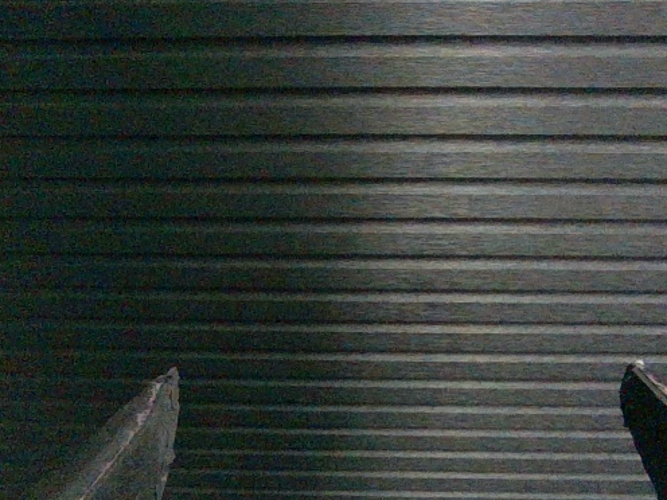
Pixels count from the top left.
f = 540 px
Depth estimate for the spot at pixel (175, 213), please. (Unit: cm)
29.4
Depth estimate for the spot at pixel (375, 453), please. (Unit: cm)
37.9
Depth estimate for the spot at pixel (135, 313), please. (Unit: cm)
32.7
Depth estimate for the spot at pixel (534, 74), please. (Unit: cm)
25.0
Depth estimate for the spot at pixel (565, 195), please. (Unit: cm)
28.2
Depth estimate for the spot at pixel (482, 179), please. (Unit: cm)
28.2
